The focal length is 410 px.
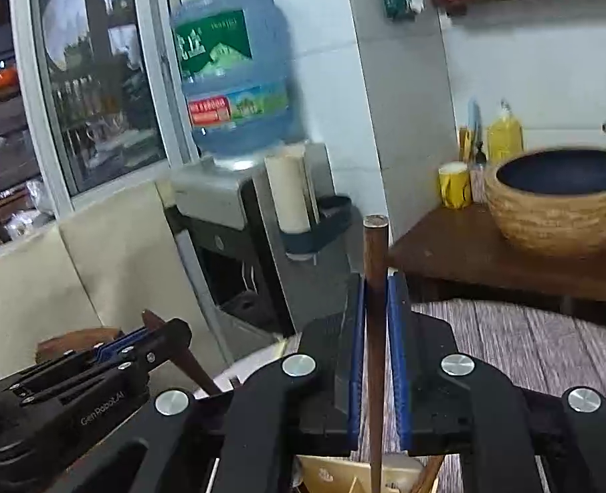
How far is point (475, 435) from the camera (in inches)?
2.59

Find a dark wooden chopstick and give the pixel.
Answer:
(375, 391)

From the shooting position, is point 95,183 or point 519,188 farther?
point 95,183

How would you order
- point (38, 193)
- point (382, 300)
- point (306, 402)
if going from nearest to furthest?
point (306, 402), point (382, 300), point (38, 193)

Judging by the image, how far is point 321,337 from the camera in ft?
0.332

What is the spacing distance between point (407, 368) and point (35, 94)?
1.058 m

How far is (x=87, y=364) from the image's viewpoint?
0.214m

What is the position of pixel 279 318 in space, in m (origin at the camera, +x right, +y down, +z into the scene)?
(-0.060, 0.180, 1.020)

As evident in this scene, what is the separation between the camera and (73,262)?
0.929m

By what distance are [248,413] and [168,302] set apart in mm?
1128

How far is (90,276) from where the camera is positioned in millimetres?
965

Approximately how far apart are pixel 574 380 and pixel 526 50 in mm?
856

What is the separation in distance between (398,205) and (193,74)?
578mm

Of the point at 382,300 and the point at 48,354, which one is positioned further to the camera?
the point at 48,354

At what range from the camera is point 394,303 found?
10.8 centimetres

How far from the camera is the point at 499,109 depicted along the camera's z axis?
98.4 cm

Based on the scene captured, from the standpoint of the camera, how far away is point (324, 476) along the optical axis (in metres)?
0.330

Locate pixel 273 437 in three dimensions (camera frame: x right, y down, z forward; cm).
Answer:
(-0.7, 3.6, 7.1)
